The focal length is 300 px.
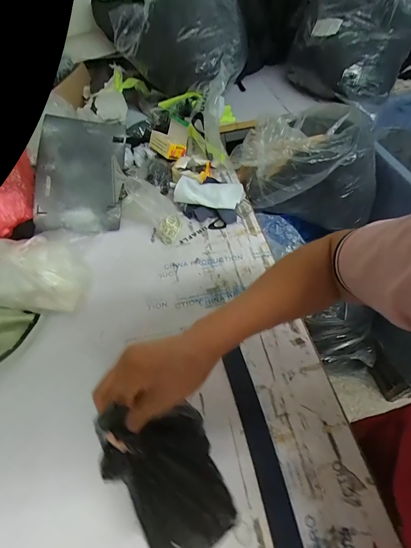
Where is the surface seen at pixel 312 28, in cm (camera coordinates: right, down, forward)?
(35.5, -81.9, 98.8)

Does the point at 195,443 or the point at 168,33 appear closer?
the point at 195,443

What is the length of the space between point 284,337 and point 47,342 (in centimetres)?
45.0

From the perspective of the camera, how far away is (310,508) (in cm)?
40.3

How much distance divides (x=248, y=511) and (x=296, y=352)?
247 millimetres

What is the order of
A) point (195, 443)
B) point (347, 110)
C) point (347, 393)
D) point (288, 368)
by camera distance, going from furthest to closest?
point (347, 393), point (347, 110), point (288, 368), point (195, 443)

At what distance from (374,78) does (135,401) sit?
46.46 inches

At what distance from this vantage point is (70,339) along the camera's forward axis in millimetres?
576

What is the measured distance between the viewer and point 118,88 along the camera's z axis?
105.7 centimetres

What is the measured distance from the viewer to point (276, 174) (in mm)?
753

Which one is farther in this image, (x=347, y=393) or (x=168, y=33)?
(x=347, y=393)

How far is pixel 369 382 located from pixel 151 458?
116.4 centimetres

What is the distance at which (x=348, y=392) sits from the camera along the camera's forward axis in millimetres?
1164

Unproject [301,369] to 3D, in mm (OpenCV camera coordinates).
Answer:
(165, 164, 509)

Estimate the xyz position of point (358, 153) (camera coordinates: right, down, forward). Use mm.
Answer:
(375, -295, 729)

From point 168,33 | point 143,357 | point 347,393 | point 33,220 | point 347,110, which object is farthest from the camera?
point 347,393

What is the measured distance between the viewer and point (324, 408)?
1.545 ft

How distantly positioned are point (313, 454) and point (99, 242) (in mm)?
619

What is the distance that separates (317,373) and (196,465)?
277mm

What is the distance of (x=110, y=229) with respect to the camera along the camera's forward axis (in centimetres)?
75.8

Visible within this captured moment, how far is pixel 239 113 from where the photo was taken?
1.28 meters

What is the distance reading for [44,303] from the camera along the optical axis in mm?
592
